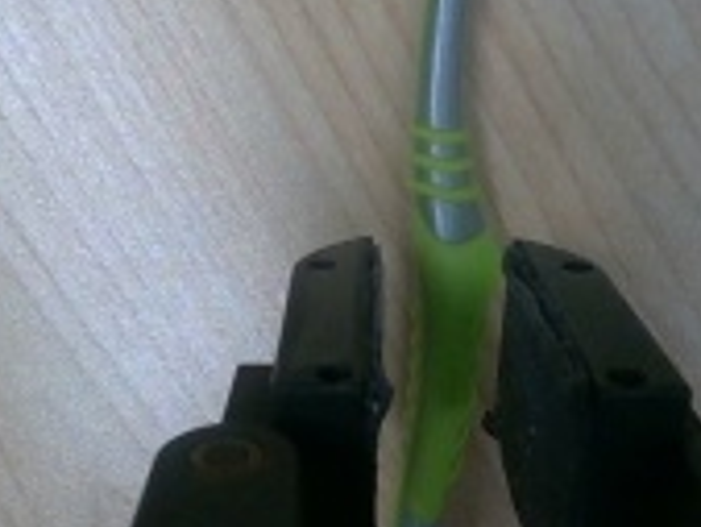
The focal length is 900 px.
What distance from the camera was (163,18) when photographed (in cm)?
11.9

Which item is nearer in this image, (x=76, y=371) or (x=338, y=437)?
(x=338, y=437)

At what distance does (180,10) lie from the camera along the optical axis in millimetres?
118

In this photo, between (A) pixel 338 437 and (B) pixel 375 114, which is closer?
(A) pixel 338 437

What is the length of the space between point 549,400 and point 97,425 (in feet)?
0.235

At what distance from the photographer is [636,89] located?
119 millimetres

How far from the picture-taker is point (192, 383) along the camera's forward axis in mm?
126

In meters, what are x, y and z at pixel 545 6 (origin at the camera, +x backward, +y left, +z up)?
(-0.117, -0.025, 0.033)

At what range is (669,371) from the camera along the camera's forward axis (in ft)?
0.248

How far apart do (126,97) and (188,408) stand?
0.044m

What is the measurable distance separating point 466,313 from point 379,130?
34 mm

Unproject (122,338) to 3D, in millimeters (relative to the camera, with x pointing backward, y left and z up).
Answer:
(-125, 32, -10)

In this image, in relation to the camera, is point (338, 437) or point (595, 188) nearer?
point (338, 437)

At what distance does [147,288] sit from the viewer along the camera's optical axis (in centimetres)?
12.4

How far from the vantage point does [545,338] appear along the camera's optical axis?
0.275 ft

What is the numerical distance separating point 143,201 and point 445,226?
1.84 inches

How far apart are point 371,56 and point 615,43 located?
0.032m

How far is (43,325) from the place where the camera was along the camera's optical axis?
12.5 cm

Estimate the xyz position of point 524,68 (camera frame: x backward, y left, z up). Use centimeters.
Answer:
(-11.9, -2.3, 2.6)

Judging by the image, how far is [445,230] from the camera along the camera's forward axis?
0.095 metres
